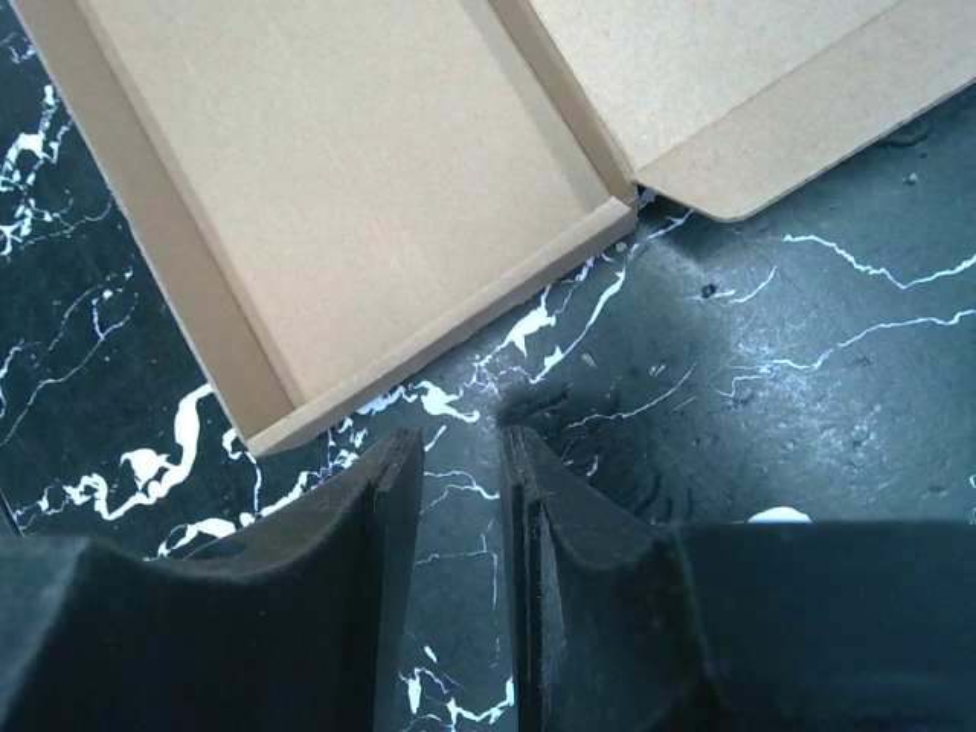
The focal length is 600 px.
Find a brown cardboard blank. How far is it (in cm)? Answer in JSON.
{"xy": [368, 179], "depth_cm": 19.7}
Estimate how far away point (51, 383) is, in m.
0.249
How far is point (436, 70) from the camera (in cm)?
18.8
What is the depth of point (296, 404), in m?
0.208
